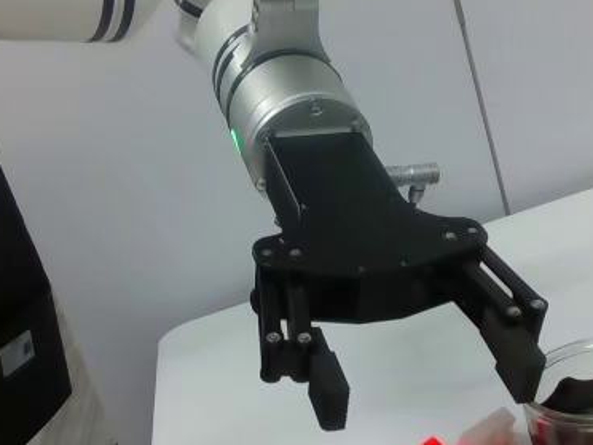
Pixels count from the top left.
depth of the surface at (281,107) The camera is 0.446 m from the surface at (281,107).
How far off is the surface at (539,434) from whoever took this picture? Depth: 0.445 m.
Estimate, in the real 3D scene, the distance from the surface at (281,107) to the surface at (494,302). That's roughly 0.141 m.
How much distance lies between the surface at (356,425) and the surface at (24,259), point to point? Best guess: 0.503 m.
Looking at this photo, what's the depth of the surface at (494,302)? That's 0.368 m.
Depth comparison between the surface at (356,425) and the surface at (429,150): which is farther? The surface at (429,150) is further away.
